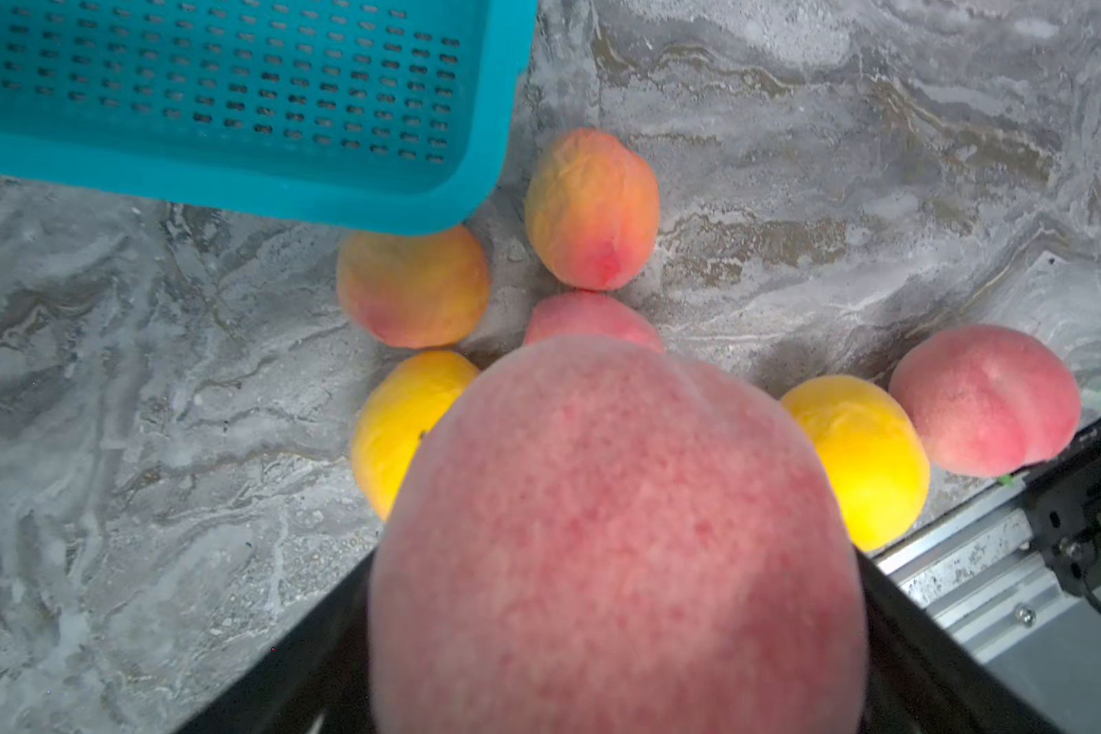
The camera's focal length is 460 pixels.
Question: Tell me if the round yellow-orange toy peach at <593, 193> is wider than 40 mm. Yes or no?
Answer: Yes

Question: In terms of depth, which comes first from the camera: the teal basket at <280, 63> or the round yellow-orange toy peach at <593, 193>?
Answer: The round yellow-orange toy peach

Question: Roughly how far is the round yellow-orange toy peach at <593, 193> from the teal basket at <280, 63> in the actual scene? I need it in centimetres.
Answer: About 19.4 cm

